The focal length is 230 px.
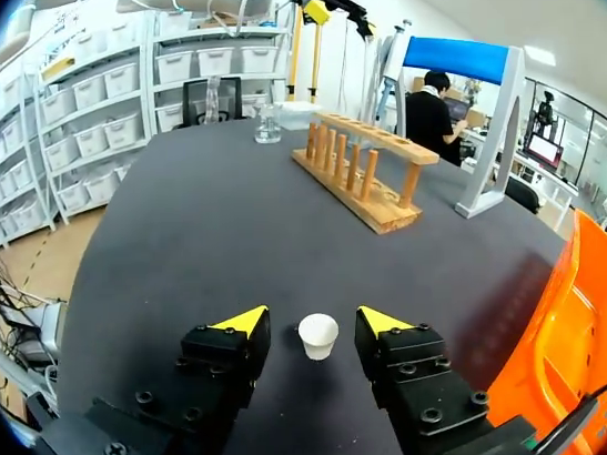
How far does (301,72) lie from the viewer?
2.079 meters

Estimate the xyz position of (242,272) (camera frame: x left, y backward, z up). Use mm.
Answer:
(50, -186, -37)

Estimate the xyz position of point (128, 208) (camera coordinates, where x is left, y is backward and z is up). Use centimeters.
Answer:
(24.4, -25.8, 2.6)

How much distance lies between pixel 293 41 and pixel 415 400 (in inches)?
80.43

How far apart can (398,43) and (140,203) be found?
19.86 inches

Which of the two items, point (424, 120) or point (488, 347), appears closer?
point (488, 347)

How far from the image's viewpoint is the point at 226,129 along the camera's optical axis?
614 mm

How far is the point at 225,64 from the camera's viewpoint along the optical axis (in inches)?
56.02

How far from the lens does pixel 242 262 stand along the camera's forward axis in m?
0.195

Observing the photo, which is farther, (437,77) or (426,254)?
(437,77)

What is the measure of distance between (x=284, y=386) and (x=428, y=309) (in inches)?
4.71

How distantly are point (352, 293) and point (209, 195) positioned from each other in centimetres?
21.9

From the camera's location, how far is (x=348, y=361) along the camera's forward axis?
126mm

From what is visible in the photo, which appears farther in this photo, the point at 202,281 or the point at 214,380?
the point at 202,281

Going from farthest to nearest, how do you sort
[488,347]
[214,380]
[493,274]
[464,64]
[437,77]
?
[437,77]
[464,64]
[493,274]
[488,347]
[214,380]

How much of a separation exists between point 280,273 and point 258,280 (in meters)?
0.019

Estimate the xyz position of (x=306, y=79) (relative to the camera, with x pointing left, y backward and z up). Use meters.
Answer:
(-0.019, -2.148, 1.581)

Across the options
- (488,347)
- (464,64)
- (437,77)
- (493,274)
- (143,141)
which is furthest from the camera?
(143,141)

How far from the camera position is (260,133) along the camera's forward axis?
47.1 centimetres

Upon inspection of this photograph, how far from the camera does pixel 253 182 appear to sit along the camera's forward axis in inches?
12.62

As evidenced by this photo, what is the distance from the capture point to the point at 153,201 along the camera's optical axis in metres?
0.274

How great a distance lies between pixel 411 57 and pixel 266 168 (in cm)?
34.4

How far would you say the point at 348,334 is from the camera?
0.142 metres
